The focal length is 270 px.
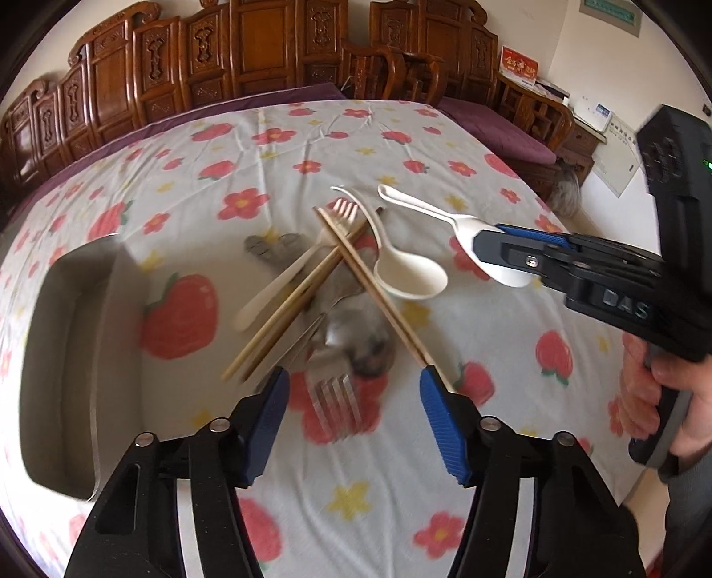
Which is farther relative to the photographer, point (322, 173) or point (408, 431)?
point (322, 173)

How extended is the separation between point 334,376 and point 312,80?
1.202 m

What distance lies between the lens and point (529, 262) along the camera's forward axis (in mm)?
120

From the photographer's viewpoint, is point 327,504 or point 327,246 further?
point 327,246

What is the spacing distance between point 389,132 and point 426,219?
23.0 centimetres

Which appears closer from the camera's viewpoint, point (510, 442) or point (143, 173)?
point (510, 442)

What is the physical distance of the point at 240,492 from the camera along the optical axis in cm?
12.8

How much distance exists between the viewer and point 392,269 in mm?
219

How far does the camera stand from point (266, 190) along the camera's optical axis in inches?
10.82

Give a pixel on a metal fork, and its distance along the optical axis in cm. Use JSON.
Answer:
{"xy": [336, 405], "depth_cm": 15.9}

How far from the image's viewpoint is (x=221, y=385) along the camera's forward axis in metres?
0.164

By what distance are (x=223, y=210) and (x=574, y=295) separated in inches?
11.79

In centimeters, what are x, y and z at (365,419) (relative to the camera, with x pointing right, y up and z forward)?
(0.6, -7.4, 16.3)

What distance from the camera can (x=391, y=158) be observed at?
1.098 ft

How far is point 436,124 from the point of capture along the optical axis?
17.56 inches

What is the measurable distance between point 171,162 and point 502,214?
18.98 inches

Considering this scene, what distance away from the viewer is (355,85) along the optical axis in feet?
2.467

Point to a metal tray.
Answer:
(66, 355)

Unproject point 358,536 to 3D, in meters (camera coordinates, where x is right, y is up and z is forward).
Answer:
(0.001, -0.142, 0.121)
